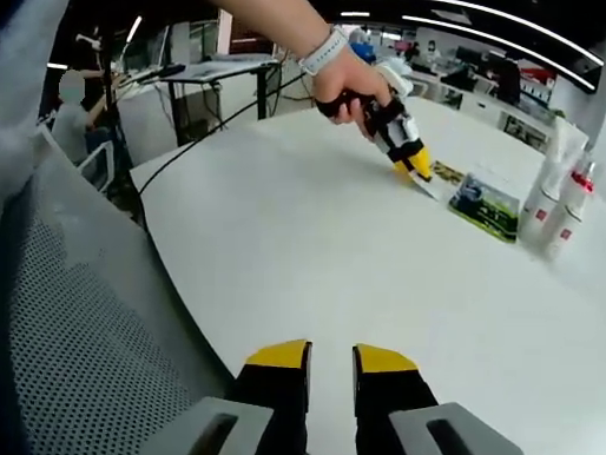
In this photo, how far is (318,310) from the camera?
19.7cm

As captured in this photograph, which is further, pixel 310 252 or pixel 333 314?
pixel 310 252

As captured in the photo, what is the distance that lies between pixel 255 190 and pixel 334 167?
0.127 meters

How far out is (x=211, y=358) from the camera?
168 millimetres

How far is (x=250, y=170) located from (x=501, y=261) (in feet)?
1.210

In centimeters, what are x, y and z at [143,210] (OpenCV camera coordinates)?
(-22.8, -2.4, 30.1)

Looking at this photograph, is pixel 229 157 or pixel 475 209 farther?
pixel 229 157

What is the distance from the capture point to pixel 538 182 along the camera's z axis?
8.78 inches

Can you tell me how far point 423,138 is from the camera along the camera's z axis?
50.4 centimetres

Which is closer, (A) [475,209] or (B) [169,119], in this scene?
(A) [475,209]

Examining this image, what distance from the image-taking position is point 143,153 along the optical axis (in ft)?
4.715

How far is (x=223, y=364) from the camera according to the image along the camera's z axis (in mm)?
161

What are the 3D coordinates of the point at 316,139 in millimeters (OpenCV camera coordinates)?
(24, -169, 458)

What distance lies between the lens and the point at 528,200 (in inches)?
9.79

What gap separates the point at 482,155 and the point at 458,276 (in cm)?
44.1

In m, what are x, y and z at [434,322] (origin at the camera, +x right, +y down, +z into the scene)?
(0.111, 0.082, 0.181)

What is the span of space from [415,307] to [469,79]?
2.585 metres

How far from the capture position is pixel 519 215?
0.926ft

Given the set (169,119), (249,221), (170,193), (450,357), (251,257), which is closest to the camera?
(450,357)

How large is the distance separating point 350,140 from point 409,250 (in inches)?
11.42

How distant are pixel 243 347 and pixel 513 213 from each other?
0.407m

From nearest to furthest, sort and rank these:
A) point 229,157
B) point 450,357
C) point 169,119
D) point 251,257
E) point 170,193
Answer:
1. point 450,357
2. point 251,257
3. point 170,193
4. point 229,157
5. point 169,119

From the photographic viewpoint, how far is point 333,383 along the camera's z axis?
0.150m
